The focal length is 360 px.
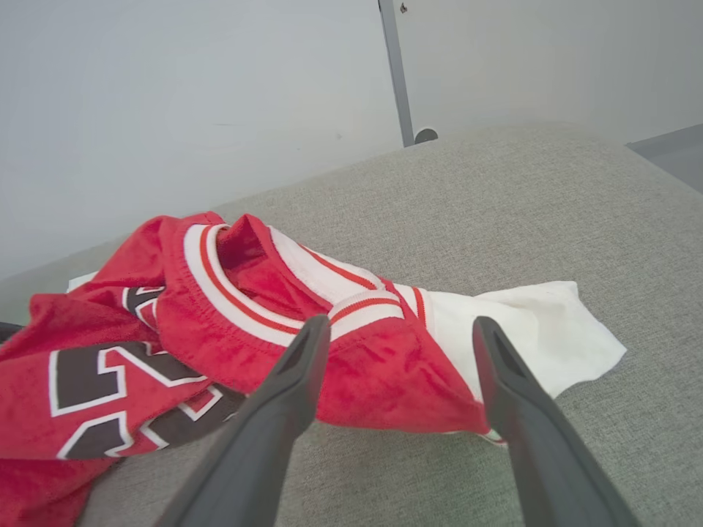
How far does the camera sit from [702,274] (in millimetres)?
180

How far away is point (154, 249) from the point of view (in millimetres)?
207

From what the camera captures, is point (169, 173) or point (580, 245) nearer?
point (580, 245)

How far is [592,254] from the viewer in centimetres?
20.8

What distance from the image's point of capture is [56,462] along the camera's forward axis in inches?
6.95

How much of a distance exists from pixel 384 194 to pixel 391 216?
0.032m

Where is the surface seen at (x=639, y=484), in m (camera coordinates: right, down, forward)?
(0.116, 0.091, 0.131)

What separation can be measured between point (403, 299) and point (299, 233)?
15.8 centimetres

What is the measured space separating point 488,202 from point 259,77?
35.6 cm

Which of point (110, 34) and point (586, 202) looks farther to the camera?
point (110, 34)

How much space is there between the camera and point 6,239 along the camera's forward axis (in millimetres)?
549

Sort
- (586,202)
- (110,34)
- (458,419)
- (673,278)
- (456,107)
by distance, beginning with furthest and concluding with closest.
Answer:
(456,107) > (110,34) > (586,202) > (673,278) > (458,419)

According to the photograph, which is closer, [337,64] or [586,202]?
[586,202]

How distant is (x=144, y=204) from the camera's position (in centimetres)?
55.1

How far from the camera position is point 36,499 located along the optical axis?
16.7cm

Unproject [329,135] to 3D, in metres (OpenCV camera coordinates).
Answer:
(-0.030, -0.186, 0.530)

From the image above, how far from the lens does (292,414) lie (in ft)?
0.267

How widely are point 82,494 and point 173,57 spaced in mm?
443

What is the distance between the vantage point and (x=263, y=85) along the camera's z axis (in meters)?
0.477

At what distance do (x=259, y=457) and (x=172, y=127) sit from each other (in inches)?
20.38

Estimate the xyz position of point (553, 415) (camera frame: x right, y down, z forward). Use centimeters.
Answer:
(4.0, 3.0, 6.7)

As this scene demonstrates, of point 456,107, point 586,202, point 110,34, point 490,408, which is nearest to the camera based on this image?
point 490,408

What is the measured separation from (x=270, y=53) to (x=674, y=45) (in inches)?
25.84
